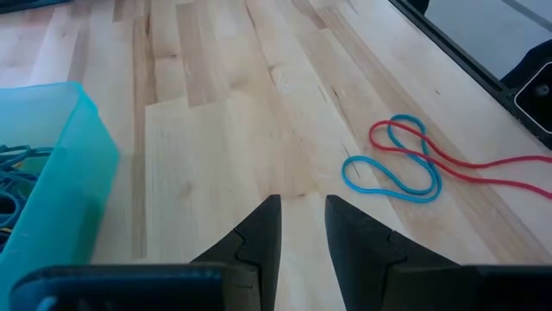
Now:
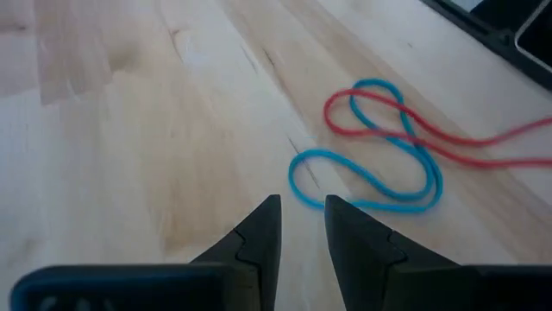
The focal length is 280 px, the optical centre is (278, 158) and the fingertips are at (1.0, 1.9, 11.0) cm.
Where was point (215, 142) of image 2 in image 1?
[295, 144]
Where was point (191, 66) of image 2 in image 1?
[282, 93]
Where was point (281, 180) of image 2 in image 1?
[337, 172]
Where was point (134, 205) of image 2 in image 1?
[246, 174]
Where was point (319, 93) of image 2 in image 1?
[367, 120]
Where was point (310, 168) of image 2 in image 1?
[355, 167]
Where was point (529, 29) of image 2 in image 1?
[524, 92]
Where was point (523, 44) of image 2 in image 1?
[519, 101]
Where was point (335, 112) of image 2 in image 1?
[376, 134]
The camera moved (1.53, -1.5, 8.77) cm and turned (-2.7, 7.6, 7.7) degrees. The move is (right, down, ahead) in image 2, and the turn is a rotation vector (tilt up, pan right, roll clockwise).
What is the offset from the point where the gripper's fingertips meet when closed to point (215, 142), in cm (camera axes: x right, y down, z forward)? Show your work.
Match in image 1: (295, 144)
Lens distortion: small
Corrected for the turn = (295, 144) rotated by (2.7, -7.6, -7.7) degrees = (255, 131)
Parallax in x = 255 - 215 = 40 px
Pixels from centre = 255 - 278 = -23 px
Depth = (focal length × move right - pixels from centre × move ahead) / parallax = (280 × 1.53 - (-23) × 8.77) / 40 = (428.4 - (-201.71)) / 40 = 630.11 / 40 = 15.8 cm
Right of the camera = (x - centre x) × depth / focal length = (215 - 278) × 15.8 / 280 = -3.6 cm
Down from the camera = (y - centre y) × depth / focal length = (142 - 158) × 15.8 / 280 = -0.9 cm
Offset = (right, down, depth) - fingertips = (-3.6, -0.9, 15.8) - (1.0, 1.9, 11.0) = (-4.6, -2.8, 4.8) cm
Between the fingers? no
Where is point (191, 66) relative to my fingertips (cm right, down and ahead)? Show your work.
Match in image 1: (282, 93)
Lens distortion: small
Corrected for the turn = (282, 93) rotated by (2.7, -7.6, -7.7) degrees = (235, 81)
Parallax in x = 235 - 191 = 44 px
Pixels from centre = 235 - 278 = -43 px
Depth = (focal length × move right - pixels from centre × move ahead) / parallax = (280 × 1.53 - (-43) × 8.77) / 44 = (428.4 - (-377.11)) / 44 = 805.51 / 44 = 18.3 cm
Right of the camera = (x - centre x) × depth / focal length = (191 - 278) × 18.3 / 280 = -5.7 cm
Down from the camera = (y - centre y) × depth / focal length = (66 - 158) × 18.3 / 280 = -6.0 cm
Offset = (right, down, depth) - fingertips = (-5.7, -6.0, 18.3) - (1.0, 1.9, 11.0) = (-6.7, -7.9, 7.3) cm
Between the fingers? no
